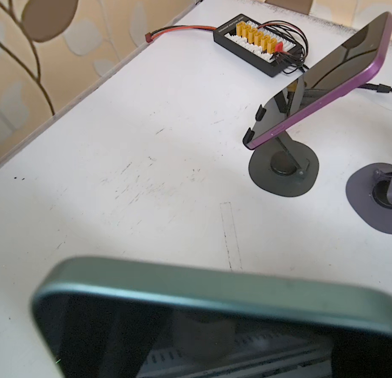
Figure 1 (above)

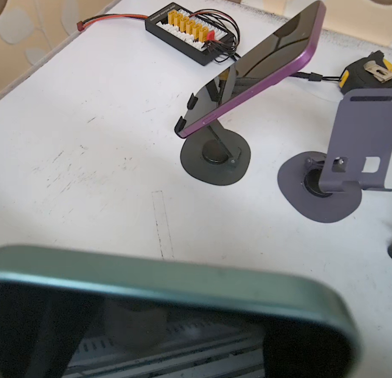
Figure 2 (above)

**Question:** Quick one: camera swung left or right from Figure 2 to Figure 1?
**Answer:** left

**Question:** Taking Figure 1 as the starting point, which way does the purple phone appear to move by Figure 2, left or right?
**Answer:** left

